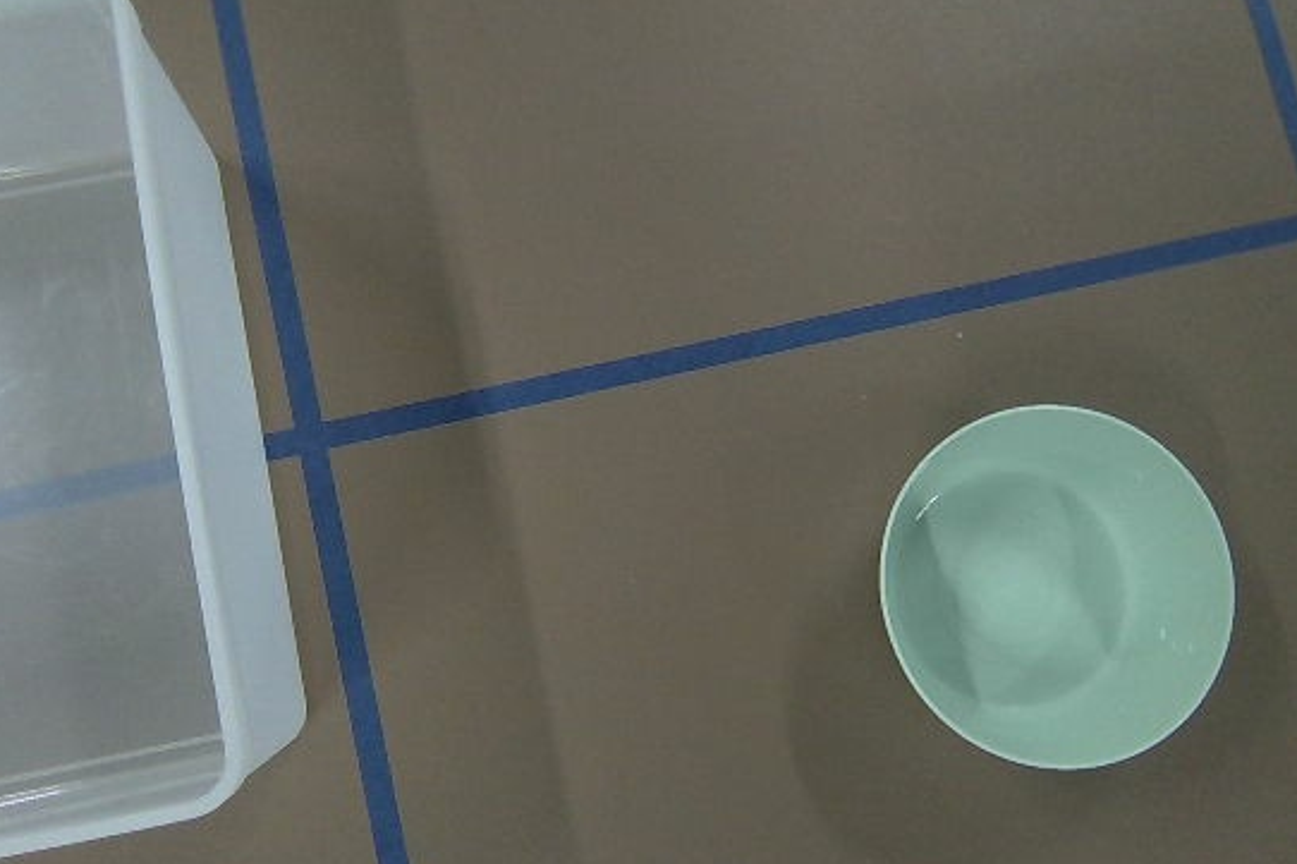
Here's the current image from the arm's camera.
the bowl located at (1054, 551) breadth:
11 cm
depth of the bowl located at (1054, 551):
41 cm
